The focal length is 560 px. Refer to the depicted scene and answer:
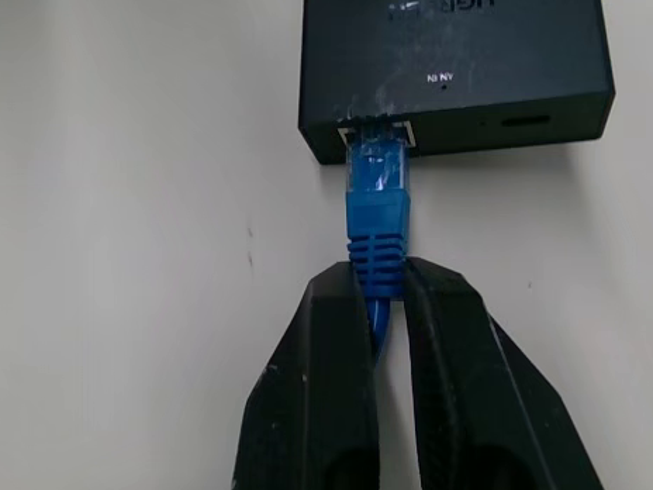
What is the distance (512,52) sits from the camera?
0.091 meters

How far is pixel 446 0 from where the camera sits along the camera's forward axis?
3.78 inches

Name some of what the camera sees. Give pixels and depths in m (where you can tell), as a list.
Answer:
- small black box [456, 26]: 0.094 m
- blue Ethernet cable [377, 200]

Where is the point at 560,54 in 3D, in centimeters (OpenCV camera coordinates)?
(3.8, -3.1, 8.9)

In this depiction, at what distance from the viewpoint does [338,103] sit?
97 mm

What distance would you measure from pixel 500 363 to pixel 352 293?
22 mm

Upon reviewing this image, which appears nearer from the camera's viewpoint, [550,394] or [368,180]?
[550,394]

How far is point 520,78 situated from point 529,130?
10 mm

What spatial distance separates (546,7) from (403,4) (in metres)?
0.024

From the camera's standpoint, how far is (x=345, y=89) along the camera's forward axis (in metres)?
0.097

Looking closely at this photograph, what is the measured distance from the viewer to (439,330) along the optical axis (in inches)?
2.83

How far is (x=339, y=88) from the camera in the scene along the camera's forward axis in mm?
97

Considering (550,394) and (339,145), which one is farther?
(339,145)

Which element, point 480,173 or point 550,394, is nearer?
point 550,394

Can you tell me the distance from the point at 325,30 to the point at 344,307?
0.054m

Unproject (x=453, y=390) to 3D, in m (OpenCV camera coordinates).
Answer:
(0.015, 0.016, 0.064)

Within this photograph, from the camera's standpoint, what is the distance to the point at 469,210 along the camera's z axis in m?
0.109

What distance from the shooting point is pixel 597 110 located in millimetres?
90
